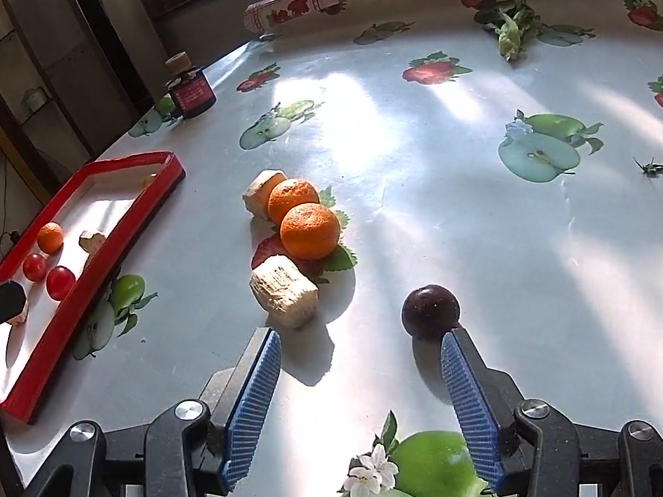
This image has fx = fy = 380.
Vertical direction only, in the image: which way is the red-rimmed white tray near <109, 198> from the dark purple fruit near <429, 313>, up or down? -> up
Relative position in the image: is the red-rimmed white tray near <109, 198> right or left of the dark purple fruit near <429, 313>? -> left
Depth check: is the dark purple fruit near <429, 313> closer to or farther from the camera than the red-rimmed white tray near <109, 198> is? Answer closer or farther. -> closer
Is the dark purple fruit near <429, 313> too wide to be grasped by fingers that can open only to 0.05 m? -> no
